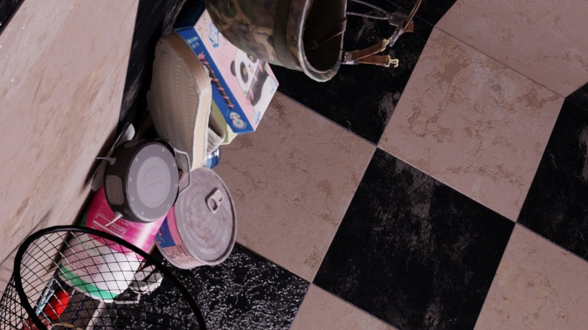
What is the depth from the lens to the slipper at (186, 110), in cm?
89.7
